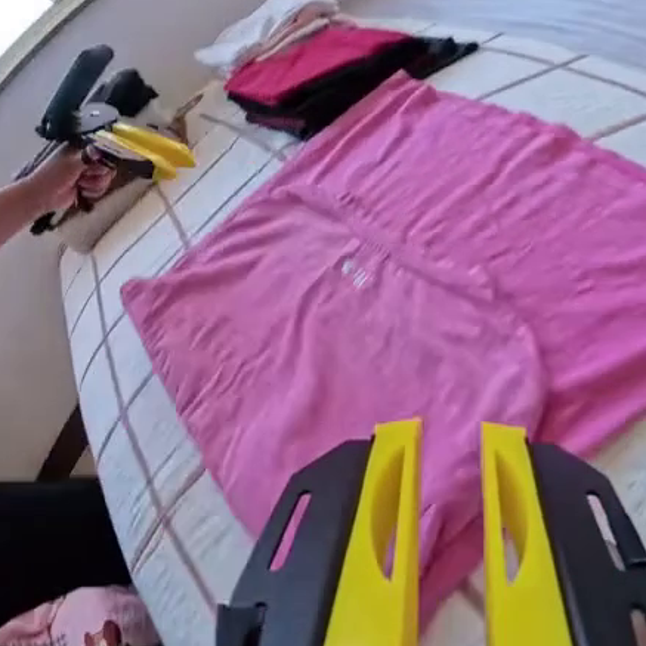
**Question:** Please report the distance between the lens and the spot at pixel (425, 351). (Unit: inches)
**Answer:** about 13.4 in

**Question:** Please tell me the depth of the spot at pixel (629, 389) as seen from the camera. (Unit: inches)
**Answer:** about 9.4 in

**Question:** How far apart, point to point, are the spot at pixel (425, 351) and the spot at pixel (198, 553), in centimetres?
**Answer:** about 28.0 cm

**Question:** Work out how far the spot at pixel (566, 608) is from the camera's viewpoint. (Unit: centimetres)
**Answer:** about 5.0 cm

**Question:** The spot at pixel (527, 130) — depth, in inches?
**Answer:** about 17.7 in

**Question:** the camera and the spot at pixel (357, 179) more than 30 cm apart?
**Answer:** yes

